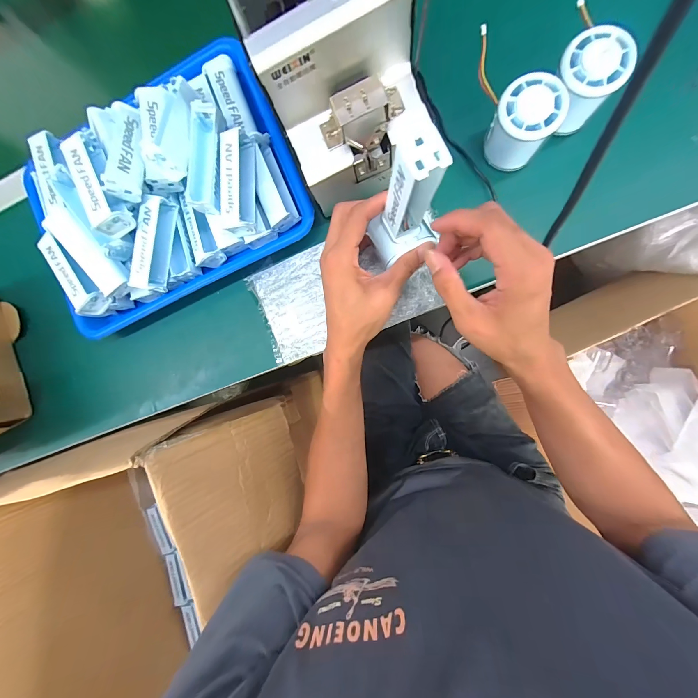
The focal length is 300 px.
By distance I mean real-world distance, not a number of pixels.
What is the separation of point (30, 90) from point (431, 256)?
62.90 inches

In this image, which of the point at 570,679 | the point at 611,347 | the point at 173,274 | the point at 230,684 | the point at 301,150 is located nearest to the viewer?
the point at 570,679

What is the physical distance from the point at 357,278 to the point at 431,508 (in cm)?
26.5

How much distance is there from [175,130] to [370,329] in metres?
0.28

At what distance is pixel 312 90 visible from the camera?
27.7 centimetres

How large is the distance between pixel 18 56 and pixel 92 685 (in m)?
1.64

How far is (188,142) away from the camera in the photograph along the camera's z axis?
309 millimetres

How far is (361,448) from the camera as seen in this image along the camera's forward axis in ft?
1.15

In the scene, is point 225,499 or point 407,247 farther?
point 225,499

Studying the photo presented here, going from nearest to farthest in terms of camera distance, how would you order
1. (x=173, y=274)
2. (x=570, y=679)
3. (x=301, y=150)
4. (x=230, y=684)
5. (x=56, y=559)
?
(x=570, y=679), (x=230, y=684), (x=301, y=150), (x=173, y=274), (x=56, y=559)

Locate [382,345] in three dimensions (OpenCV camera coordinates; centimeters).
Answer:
(5.2, -0.6, 45.4)

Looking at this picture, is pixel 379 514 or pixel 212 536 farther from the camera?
pixel 379 514

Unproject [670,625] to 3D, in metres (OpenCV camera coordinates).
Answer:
(0.196, 0.169, 0.181)

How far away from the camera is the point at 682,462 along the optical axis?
0.63 meters

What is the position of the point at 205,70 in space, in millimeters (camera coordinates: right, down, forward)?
(-165, -319, 339)

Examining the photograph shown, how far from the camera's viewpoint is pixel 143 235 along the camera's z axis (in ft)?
1.07

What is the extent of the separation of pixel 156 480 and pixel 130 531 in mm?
388

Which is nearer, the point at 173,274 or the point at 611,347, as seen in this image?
the point at 173,274

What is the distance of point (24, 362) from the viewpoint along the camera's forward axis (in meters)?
0.42

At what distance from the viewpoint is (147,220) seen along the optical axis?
1.059 ft

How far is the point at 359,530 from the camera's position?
13.51 inches

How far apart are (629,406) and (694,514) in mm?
234

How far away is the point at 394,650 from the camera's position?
7.42 inches
